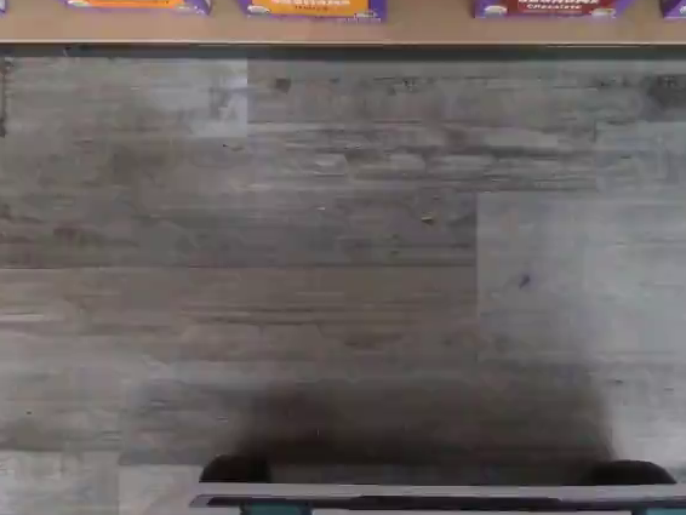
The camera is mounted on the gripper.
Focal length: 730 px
<question>How far from the camera would you say the gray floor at pixel (344, 282) is? Tell me briefly.</question>
<answer>Approximately 78.9 cm.</answer>
<question>How far from the camera would you say the surface at (150, 410) is? Tell me briefly.</question>
<answer>Approximately 79.3 cm.</answer>
<question>How far from the camera would you say the surface at (274, 92) is? Tell me briefly.</question>
<answer>Approximately 79.8 cm.</answer>
<question>How far from the camera would you say the surface at (4, 167) is? Tell me briefly.</question>
<answer>Approximately 80.8 cm.</answer>
<question>How far from the camera would you say the surface at (562, 95) is? Tell me briefly.</question>
<answer>Approximately 78.6 cm.</answer>
